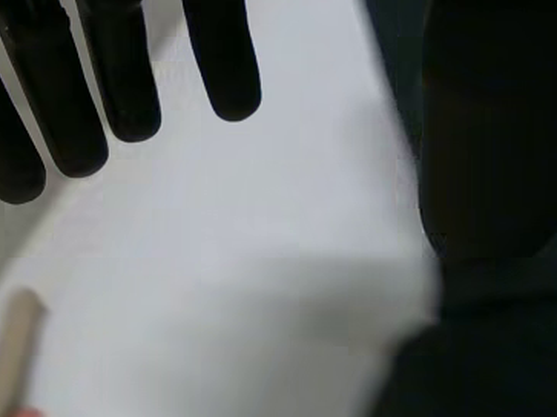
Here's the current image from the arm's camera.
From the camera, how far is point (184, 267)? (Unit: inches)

12 inches

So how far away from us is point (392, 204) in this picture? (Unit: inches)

10 inches

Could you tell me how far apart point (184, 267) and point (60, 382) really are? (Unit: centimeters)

10 centimeters

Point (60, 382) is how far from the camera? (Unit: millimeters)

326 millimeters

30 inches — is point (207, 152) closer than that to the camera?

yes

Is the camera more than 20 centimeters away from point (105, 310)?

yes

